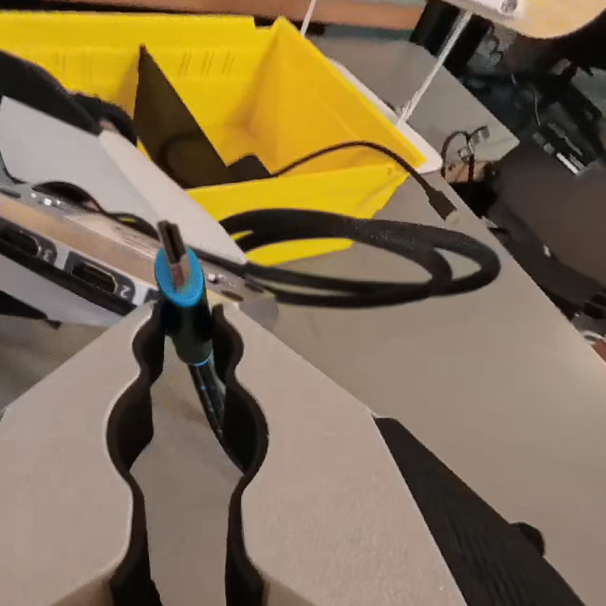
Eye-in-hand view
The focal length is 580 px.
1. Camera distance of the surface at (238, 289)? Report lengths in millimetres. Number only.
179
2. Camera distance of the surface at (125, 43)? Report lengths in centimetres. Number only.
47.2
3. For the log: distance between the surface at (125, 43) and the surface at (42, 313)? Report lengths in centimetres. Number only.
34.5
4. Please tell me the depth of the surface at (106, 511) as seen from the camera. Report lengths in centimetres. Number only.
7.3
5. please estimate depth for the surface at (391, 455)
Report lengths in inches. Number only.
3.6
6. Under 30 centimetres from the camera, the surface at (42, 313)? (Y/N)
Y.
